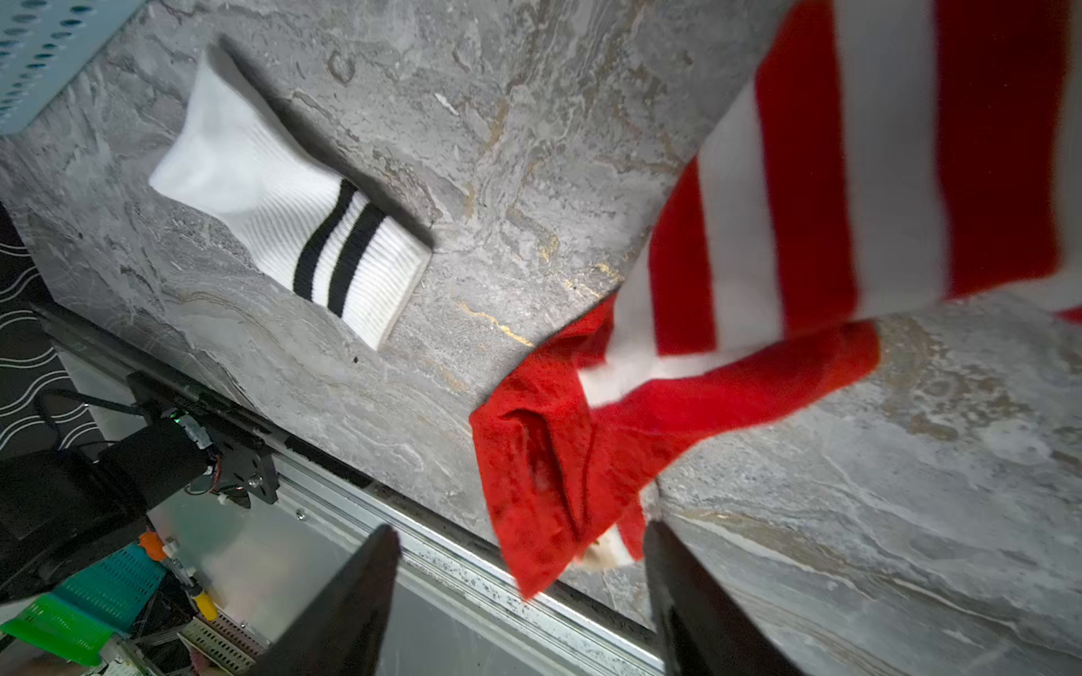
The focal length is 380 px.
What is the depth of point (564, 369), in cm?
16.1
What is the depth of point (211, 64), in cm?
17.3
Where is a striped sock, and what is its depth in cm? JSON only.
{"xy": [321, 238], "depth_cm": 18.3}
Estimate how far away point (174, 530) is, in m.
0.573
